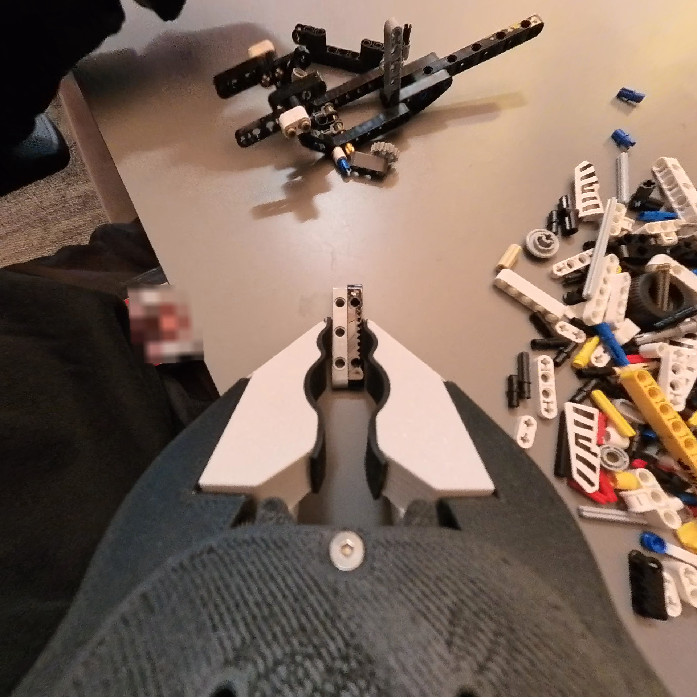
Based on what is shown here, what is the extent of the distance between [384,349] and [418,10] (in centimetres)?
29.1

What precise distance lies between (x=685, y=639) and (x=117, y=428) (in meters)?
0.26

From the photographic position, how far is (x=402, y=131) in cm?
19.4

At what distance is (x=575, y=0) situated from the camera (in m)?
0.23

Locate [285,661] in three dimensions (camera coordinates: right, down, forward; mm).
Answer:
(-8, 42, 39)

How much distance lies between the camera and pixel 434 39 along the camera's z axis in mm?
218

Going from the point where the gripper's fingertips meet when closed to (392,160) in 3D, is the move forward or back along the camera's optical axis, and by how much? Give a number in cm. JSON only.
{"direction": "forward", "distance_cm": 2.7}

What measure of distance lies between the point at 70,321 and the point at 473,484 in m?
0.20

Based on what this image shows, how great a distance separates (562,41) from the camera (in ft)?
0.72

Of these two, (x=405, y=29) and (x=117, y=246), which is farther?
(x=117, y=246)

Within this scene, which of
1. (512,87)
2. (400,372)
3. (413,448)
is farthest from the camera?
(512,87)

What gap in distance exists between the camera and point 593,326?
153 millimetres

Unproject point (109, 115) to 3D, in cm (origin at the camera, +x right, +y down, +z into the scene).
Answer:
(-15.9, -15.5, 19.5)

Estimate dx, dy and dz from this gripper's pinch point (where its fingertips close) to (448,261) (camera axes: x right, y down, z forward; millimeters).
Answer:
(58, -36, 16)

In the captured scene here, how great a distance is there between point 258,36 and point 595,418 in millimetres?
332

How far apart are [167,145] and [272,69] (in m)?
0.08

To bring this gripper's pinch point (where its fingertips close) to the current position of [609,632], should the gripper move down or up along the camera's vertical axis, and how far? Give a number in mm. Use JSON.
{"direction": "down", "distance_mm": 57}

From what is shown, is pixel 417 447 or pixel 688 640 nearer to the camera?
pixel 417 447

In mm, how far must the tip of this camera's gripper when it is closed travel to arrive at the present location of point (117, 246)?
253

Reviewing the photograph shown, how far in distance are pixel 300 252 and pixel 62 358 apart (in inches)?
5.12

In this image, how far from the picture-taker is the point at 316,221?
0.17m

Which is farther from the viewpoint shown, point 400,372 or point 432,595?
point 400,372

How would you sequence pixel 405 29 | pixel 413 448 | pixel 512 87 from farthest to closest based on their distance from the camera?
pixel 512 87 > pixel 405 29 > pixel 413 448

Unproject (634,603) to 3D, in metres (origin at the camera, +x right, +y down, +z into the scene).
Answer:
(0.120, 0.107, 0.123)

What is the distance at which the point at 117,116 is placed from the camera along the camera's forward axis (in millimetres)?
195

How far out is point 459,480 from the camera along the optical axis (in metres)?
0.07

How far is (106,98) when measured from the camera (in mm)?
199
